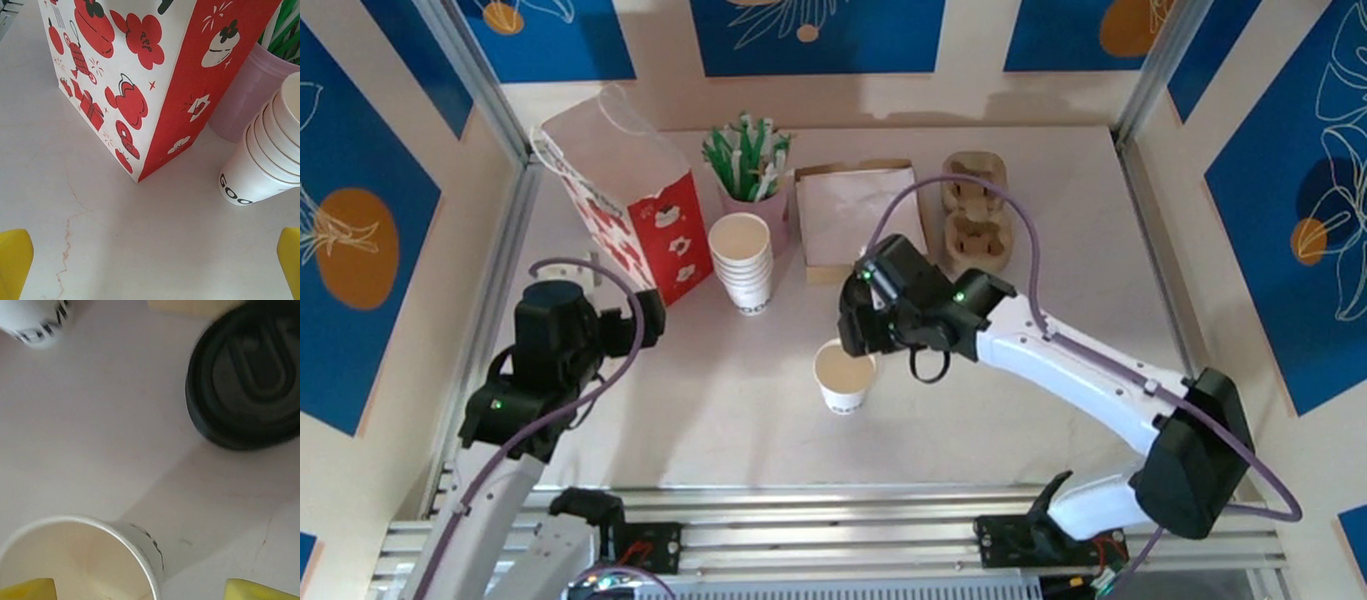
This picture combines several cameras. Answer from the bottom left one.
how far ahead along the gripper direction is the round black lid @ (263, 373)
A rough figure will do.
Around 5 in forward.

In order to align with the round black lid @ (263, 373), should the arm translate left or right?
It's right for the round black lid @ (263, 373).

